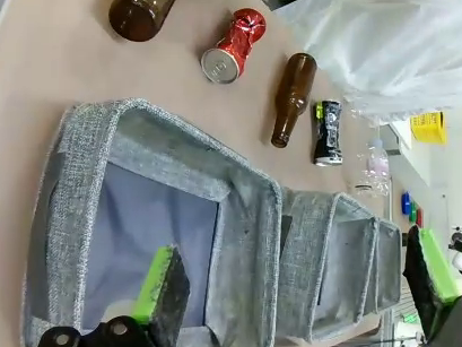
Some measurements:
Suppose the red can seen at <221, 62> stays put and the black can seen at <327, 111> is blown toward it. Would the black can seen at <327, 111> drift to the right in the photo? No
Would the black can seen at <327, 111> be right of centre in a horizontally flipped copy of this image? No
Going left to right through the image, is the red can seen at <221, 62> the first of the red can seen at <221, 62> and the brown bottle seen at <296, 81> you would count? Yes
